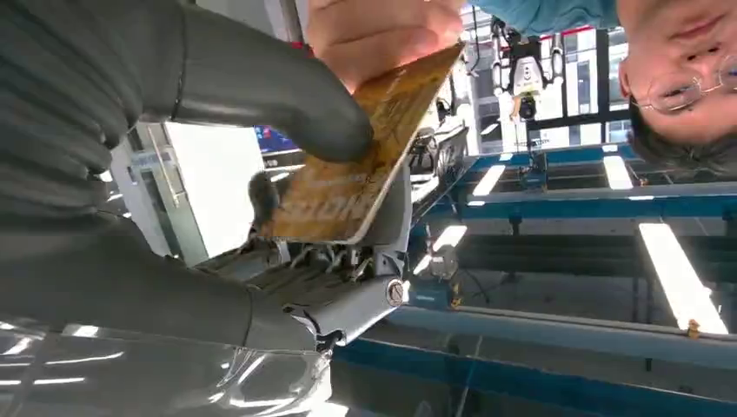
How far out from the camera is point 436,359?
7.132ft

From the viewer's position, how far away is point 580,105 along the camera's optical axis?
5441 millimetres

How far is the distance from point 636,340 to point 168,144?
11.337 feet

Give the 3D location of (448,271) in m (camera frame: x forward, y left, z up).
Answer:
(2.160, -0.457, -0.345)

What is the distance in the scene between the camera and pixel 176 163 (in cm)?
305.1

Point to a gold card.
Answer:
(364, 166)

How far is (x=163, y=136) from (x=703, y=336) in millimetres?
3764

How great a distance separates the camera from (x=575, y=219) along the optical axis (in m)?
3.736

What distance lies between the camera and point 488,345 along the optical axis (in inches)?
93.96

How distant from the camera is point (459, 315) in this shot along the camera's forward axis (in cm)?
228.5

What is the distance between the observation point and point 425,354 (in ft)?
7.194

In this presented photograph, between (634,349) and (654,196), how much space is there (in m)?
2.096

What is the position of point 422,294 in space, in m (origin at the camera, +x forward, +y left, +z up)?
(2.204, -0.313, -0.484)

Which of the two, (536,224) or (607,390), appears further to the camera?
(536,224)

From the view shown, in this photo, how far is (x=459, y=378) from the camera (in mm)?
2161

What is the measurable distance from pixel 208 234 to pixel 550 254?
9.858 ft

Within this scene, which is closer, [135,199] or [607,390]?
[607,390]

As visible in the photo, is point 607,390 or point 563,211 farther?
point 563,211
